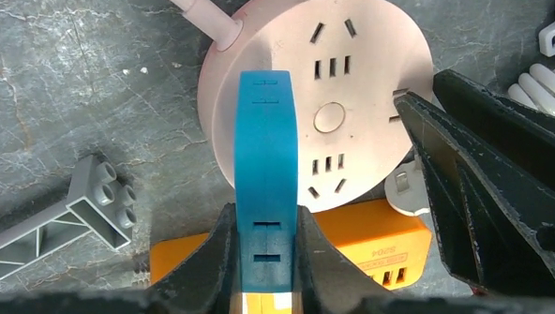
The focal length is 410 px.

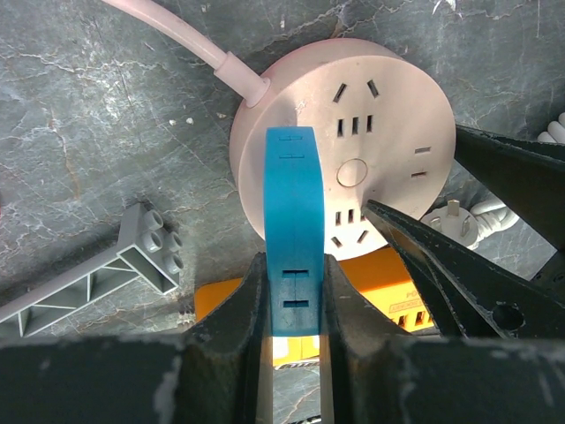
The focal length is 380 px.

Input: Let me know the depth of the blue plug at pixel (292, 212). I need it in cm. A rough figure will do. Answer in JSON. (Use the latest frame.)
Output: {"result_cm": 10}
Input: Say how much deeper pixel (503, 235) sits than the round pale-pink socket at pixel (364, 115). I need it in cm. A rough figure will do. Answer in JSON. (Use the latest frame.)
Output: {"result_cm": 11}
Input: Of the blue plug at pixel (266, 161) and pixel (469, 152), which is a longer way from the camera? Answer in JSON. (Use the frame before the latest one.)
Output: {"result": "pixel (469, 152)"}
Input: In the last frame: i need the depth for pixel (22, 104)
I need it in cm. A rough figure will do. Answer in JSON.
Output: {"result_cm": 15}
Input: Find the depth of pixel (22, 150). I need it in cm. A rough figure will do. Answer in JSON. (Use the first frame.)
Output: {"result_cm": 17}
